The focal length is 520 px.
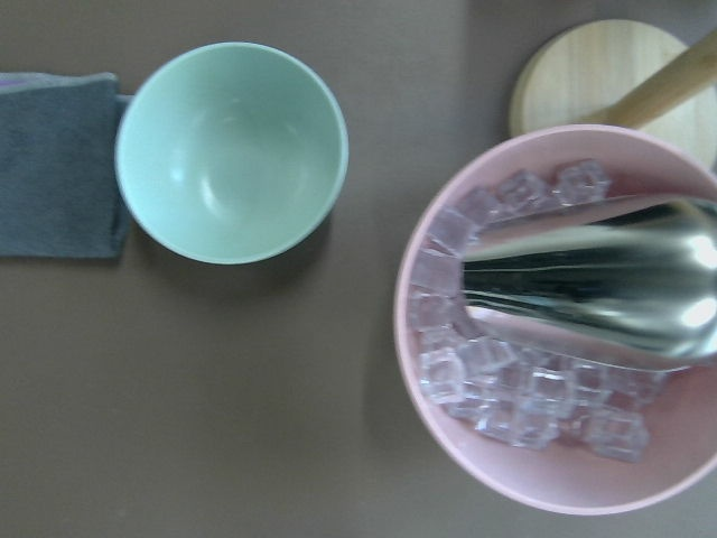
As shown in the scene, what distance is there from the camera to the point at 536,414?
30.6cm

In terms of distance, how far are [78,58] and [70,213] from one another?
0.114 meters

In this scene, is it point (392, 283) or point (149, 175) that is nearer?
point (149, 175)

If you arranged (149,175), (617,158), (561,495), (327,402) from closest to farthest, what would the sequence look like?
1. (561,495)
2. (617,158)
3. (149,175)
4. (327,402)

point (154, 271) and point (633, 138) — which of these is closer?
point (633, 138)

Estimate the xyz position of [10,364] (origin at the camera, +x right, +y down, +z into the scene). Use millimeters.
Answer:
(-236, 66, 348)

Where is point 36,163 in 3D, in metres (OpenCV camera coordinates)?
(-0.222, -0.071, 0.354)

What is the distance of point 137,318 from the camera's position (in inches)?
13.90

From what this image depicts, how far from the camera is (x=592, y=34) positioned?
36.6 cm

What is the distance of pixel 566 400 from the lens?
306 millimetres

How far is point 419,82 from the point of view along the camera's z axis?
37.2 cm

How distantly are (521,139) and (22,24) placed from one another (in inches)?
14.14

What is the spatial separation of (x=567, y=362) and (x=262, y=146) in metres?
0.241

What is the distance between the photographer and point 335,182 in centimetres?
31.8

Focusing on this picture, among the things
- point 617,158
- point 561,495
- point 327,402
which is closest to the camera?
point 561,495

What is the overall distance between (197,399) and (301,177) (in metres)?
0.166

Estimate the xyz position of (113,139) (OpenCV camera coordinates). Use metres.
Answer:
(-0.170, -0.088, 0.357)

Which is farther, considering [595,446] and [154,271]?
[154,271]

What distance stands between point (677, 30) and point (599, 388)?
274 millimetres

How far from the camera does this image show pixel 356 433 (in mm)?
347

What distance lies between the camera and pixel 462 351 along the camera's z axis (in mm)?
307

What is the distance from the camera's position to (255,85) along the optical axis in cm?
33.1

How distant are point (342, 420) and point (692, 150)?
31.1cm
